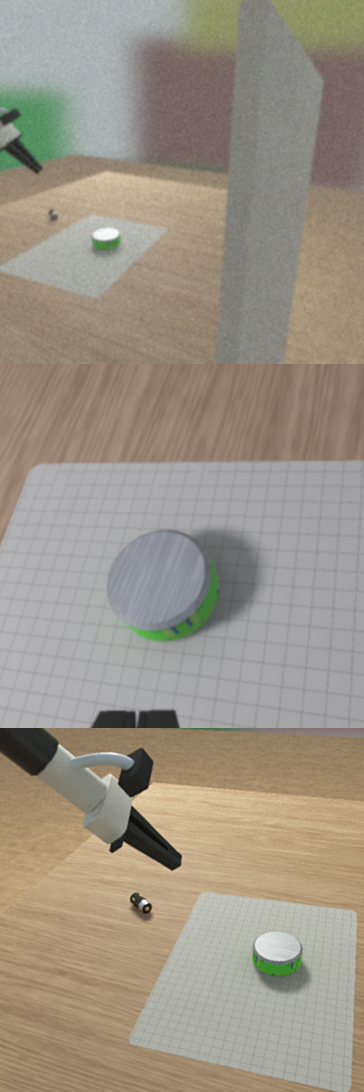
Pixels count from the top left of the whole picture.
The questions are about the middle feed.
> How far is it from the can @ [163, 586] over to point [252, 711], in centimeters? Leave out the unit.
11.0
> How far is it from point [22, 588] over to point [3, 674], in centimeters? Leave out the unit.
7.8
> How far is it from point [311, 661] over to point [0, 715], in centimeters? Leave out the unit.
24.9
